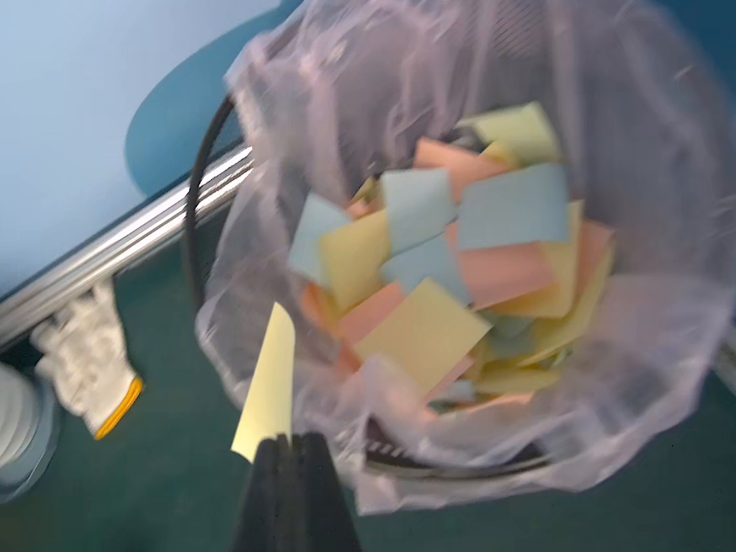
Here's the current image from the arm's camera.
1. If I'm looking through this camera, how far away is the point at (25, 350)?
53.6 centimeters
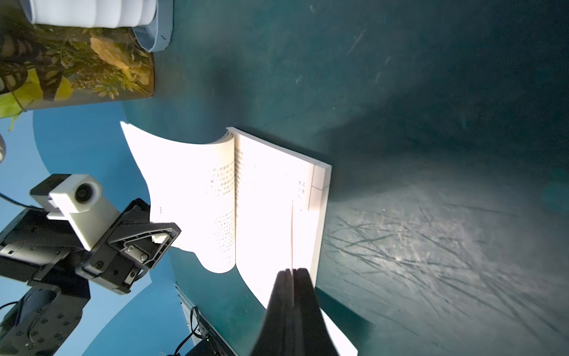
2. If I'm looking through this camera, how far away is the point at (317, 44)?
13.3 centimeters
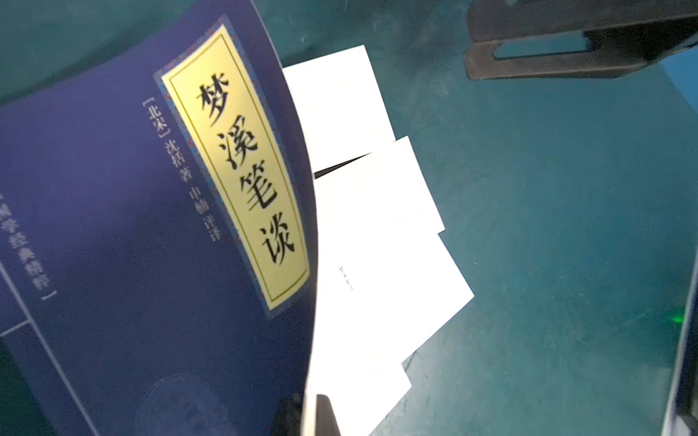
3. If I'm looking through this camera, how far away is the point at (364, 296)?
17.2 centimeters
